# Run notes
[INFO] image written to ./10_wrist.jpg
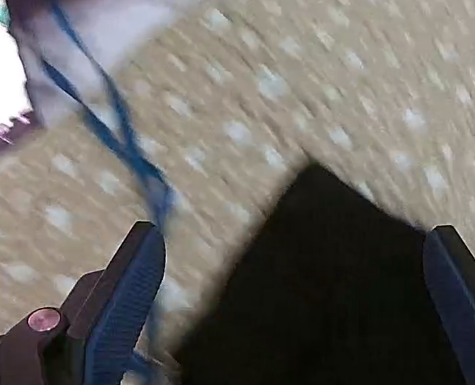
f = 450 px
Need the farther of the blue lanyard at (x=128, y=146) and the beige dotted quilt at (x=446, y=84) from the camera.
Of the two, the blue lanyard at (x=128, y=146) and the beige dotted quilt at (x=446, y=84), the farther is the beige dotted quilt.
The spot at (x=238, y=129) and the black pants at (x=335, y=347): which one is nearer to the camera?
Of the spot at (x=238, y=129) and the black pants at (x=335, y=347), the one in front from the camera's view is the black pants at (x=335, y=347).
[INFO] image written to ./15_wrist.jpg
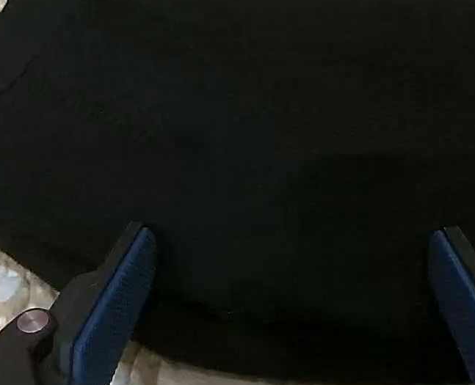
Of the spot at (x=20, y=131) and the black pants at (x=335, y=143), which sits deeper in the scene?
Checking the spot at (x=20, y=131) against the black pants at (x=335, y=143), the farther from the camera turns out to be the spot at (x=20, y=131).
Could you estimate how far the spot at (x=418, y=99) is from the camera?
Measured from the camera, the spot at (x=418, y=99) is 5.1 in away.
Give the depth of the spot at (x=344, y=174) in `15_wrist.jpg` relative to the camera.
The spot at (x=344, y=174) in `15_wrist.jpg` appears at a camera distance of 5.0 in.
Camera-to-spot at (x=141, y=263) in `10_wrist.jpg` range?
The distance from the camera to the spot at (x=141, y=263) in `10_wrist.jpg` is 4.2 in.
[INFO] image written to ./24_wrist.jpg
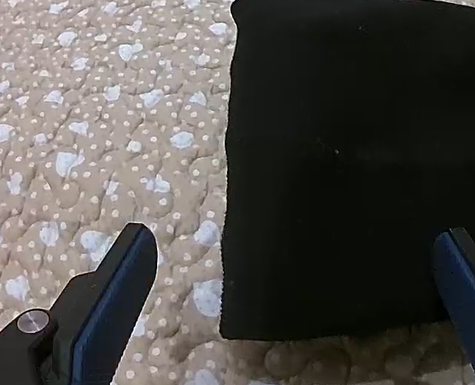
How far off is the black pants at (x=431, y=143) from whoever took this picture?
From the viewpoint of this photo, the black pants at (x=431, y=143) are 6.3 in away.
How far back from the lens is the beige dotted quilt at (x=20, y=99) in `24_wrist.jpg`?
The camera sees the beige dotted quilt at (x=20, y=99) in `24_wrist.jpg` at a depth of 10.1 in.
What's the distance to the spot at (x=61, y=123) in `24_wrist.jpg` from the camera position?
The distance between the lens and the spot at (x=61, y=123) in `24_wrist.jpg` is 9.7 in.
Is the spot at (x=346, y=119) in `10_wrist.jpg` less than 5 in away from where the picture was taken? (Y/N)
N.
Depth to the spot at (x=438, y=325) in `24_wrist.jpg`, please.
The camera sees the spot at (x=438, y=325) in `24_wrist.jpg` at a depth of 6.6 in.
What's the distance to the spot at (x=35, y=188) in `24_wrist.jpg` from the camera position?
The camera sees the spot at (x=35, y=188) in `24_wrist.jpg` at a depth of 8.7 in.
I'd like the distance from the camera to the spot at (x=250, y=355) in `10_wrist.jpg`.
The range from the camera to the spot at (x=250, y=355) in `10_wrist.jpg` is 7.1 in.
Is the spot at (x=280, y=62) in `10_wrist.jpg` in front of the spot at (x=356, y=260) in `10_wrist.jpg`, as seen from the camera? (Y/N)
N.
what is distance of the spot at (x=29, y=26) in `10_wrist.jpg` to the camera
The picture puts the spot at (x=29, y=26) in `10_wrist.jpg` at a depth of 10.7 in.
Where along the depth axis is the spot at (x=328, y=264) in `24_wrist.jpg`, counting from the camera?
The range from the camera to the spot at (x=328, y=264) in `24_wrist.jpg` is 5.6 in.
